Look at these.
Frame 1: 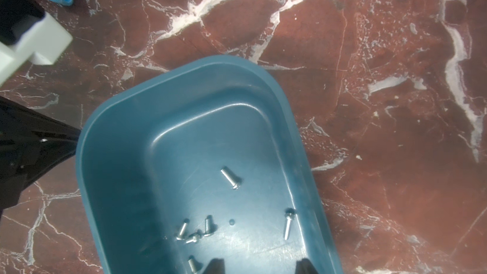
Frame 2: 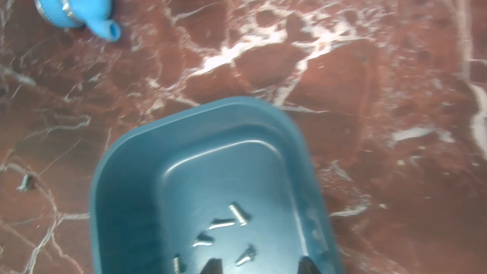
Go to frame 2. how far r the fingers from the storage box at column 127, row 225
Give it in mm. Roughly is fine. That's about 127 millimetres.
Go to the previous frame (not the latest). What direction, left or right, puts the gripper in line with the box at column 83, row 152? left
